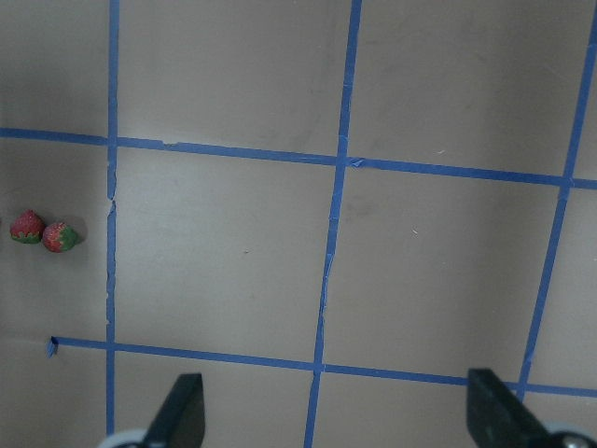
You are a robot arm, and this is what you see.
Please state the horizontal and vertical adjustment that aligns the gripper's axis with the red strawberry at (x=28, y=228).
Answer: Left by 30.3 cm; up by 2.3 cm.
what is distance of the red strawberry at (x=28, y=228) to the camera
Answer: 45.8 cm.
